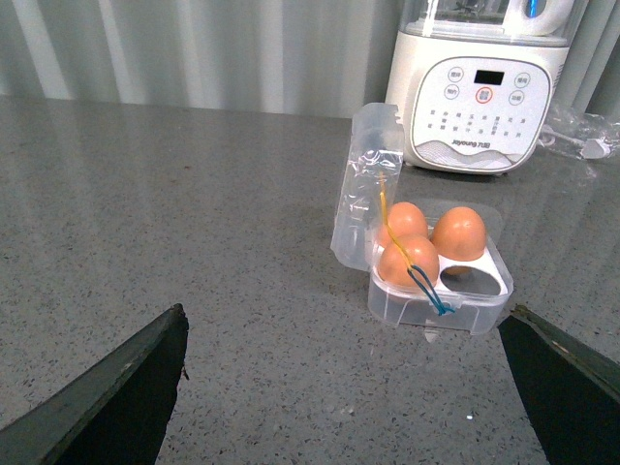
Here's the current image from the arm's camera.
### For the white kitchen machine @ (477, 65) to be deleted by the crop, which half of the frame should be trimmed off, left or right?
Right.

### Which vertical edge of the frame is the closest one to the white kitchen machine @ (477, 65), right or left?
Right.

